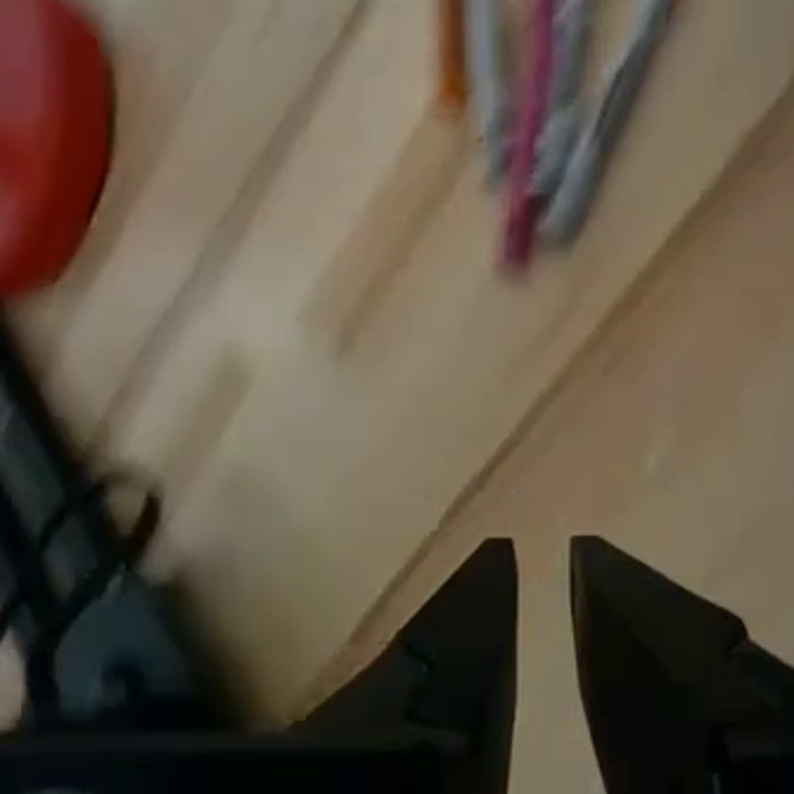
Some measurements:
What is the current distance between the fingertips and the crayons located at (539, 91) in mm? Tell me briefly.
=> Close to 148 millimetres.
